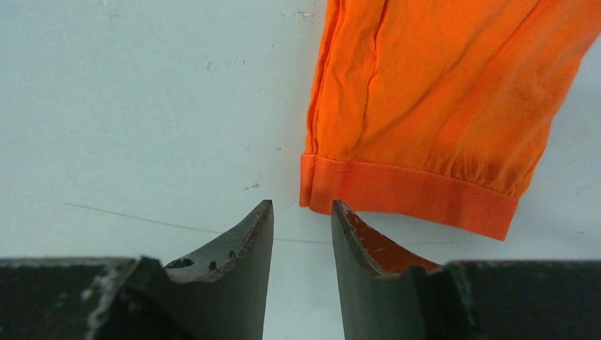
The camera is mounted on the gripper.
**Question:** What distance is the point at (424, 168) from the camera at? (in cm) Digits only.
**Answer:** 19.1

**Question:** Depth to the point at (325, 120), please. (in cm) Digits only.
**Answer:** 16.1

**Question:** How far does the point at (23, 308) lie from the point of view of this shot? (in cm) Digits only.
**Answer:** 3.2

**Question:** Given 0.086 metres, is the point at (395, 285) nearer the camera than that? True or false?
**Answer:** True

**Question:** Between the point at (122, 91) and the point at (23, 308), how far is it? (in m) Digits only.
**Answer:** 0.141

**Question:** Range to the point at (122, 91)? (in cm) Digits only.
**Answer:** 14.8

